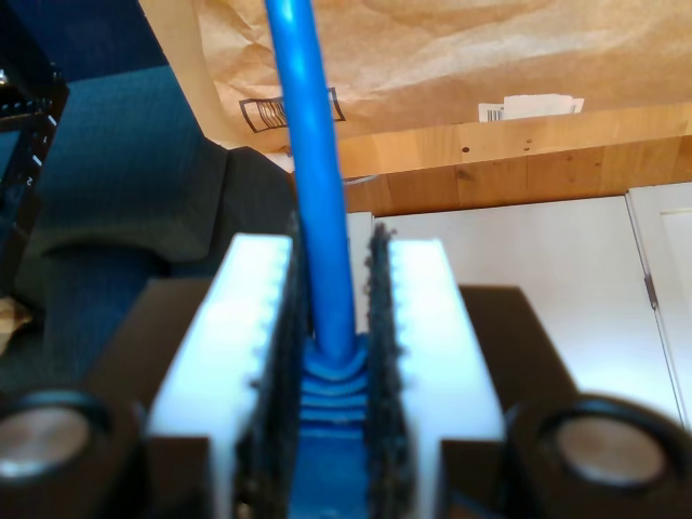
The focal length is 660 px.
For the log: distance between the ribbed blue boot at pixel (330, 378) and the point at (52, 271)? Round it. 0.99 meters
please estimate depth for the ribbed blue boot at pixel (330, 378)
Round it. 0.12 meters
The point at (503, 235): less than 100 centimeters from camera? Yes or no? no
